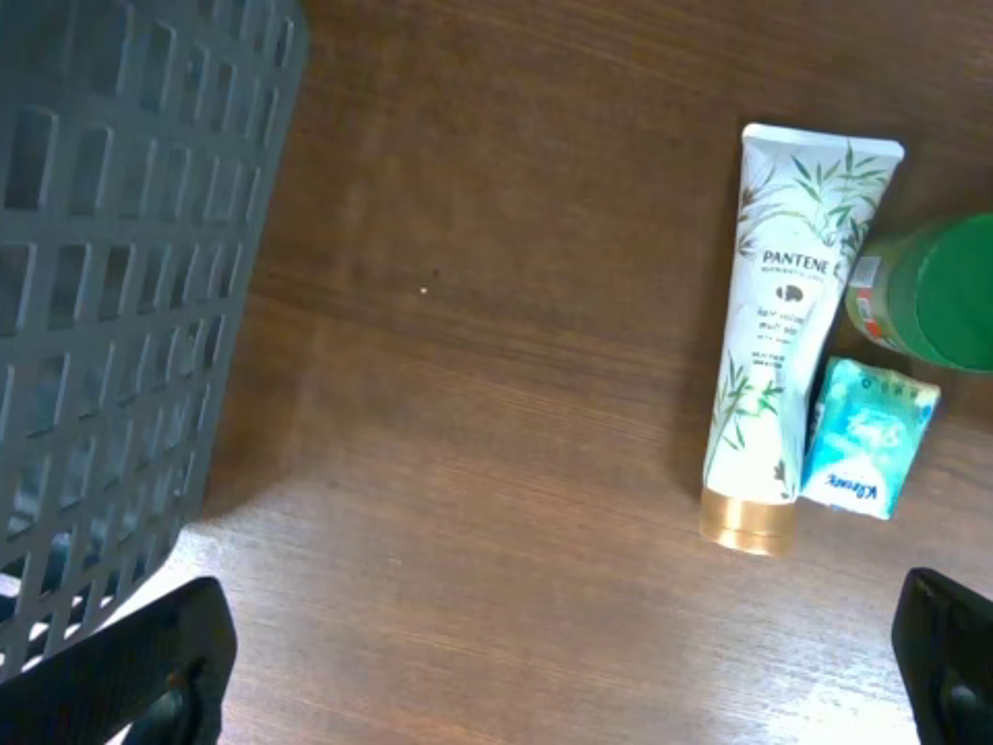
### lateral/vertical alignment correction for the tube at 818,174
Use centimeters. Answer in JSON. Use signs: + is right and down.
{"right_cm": 12.1, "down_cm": -1.6}

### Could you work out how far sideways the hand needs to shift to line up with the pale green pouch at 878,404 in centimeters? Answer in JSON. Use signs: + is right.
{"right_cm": 15.5}

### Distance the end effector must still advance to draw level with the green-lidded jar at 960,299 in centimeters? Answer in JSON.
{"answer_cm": 19.0}

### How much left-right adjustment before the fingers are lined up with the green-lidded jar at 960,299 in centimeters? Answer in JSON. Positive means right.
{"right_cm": 16.1}

